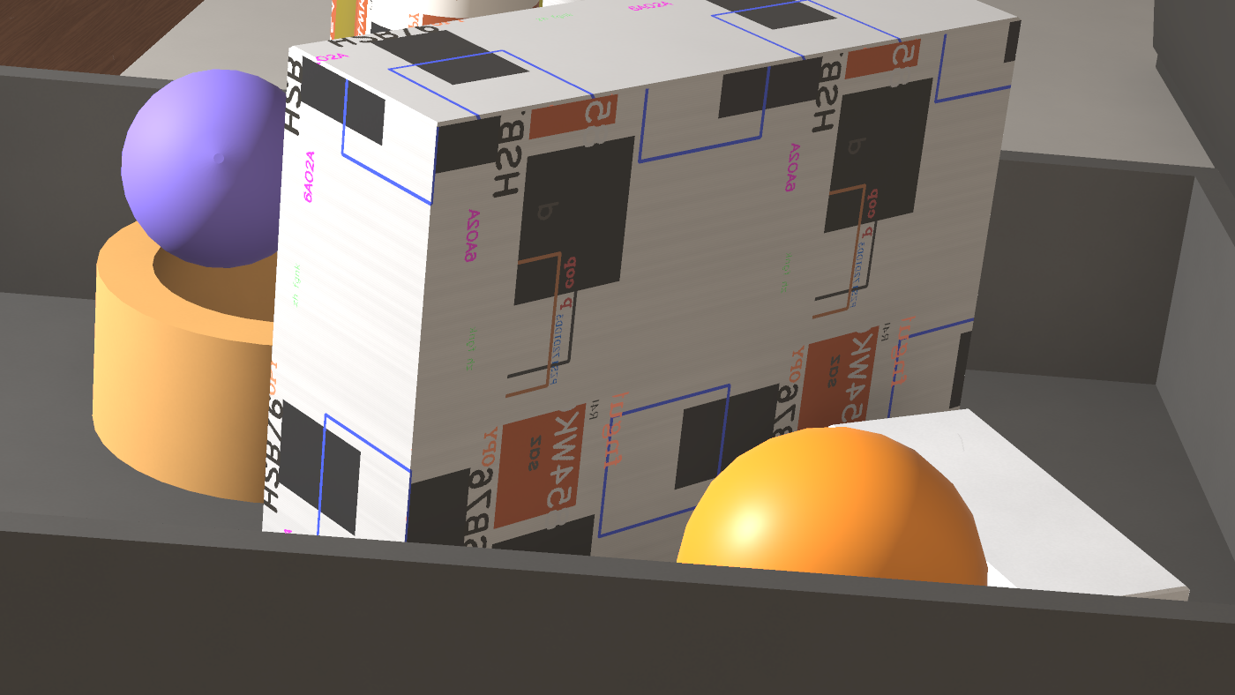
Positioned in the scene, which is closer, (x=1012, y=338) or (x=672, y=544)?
(x=672, y=544)

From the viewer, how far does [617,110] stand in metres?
0.732

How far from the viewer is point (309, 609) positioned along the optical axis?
2.148 ft

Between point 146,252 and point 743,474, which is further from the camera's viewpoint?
point 146,252

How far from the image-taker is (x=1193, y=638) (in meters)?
0.663

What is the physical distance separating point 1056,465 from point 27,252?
32.5cm

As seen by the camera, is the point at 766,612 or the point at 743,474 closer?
the point at 766,612

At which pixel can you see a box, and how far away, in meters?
(617, 257), 0.752 meters

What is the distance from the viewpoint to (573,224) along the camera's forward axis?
2.419ft

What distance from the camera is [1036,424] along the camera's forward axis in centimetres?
92.2

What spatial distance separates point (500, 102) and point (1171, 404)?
310mm

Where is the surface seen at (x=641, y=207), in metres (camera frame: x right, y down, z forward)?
(0.006, -0.035, 0.751)

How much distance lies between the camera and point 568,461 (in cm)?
76.8

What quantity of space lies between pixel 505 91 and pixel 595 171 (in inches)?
1.24

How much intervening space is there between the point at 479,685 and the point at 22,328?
0.996ft

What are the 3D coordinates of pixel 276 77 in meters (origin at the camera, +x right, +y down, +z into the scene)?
(-0.132, -0.105, 1.156)

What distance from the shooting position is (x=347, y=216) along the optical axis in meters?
0.732

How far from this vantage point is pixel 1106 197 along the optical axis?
933mm
